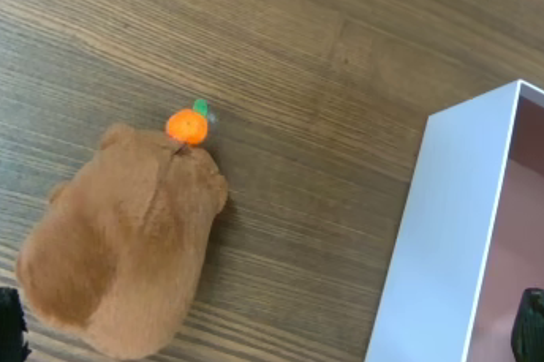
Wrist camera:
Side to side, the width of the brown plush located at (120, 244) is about 3 inches.
